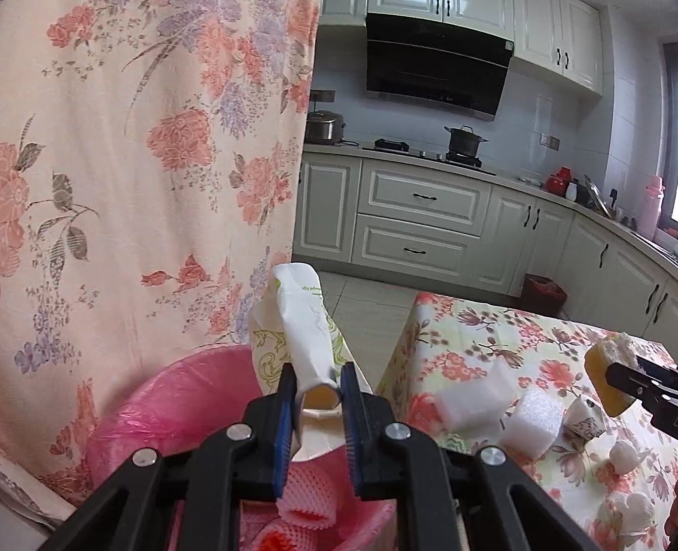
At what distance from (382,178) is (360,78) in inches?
34.95

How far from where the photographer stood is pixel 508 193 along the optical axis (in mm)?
1541

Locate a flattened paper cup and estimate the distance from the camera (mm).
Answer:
(305,338), 119 mm

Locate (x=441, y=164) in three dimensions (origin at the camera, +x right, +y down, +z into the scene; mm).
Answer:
(556, -602, 1551)

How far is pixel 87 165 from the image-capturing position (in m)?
0.17

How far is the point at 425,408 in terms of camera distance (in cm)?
34.7

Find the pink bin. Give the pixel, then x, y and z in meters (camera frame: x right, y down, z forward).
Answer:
[159,409], at (-0.172, 0.128, 0.244)

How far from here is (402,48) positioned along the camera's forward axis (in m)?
1.53

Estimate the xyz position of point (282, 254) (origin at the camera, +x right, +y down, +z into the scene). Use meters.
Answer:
(-0.119, -0.046, 0.647)

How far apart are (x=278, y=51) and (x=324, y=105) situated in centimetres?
182.1

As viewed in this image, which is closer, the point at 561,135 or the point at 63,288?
the point at 63,288

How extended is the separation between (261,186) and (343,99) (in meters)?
1.86

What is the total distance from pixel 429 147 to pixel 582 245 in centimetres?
119.7

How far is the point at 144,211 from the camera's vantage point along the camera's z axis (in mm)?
254

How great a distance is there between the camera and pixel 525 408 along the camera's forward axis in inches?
11.23

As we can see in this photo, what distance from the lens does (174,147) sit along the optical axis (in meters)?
0.26

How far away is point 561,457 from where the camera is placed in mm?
268

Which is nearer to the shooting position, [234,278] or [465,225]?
[234,278]

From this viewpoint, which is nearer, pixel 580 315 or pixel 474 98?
pixel 580 315
